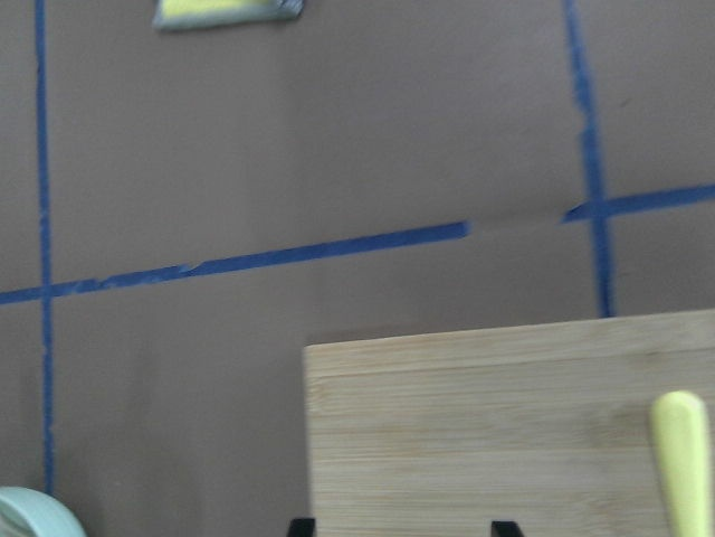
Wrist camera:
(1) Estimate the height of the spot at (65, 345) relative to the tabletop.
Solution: 0.0 inches
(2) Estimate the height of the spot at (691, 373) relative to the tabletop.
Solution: 1.0 inches
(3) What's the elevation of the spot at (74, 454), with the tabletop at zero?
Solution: 0.0 inches
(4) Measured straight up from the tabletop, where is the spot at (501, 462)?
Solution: 1.0 inches
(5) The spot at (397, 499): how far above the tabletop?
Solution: 1.1 inches
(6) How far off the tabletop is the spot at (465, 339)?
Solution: 1.0 inches
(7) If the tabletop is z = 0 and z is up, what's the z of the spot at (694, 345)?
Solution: 1.0 inches
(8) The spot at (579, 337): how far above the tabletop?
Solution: 1.0 inches
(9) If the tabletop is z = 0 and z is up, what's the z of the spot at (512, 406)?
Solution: 1.0 inches
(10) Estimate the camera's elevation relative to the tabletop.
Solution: 13.2 inches
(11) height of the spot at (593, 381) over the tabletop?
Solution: 1.0 inches
